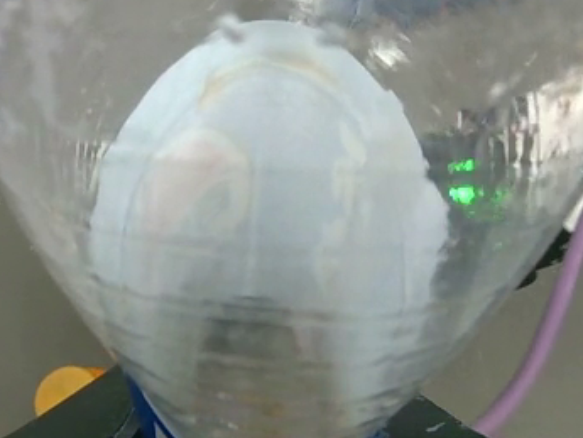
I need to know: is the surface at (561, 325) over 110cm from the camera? no
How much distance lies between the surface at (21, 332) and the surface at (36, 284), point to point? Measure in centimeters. About 4.1cm apart.
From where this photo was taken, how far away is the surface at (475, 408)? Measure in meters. I'd say 0.489m.
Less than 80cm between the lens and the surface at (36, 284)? yes
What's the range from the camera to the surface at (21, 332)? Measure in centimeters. I'd estimate 50.6cm.
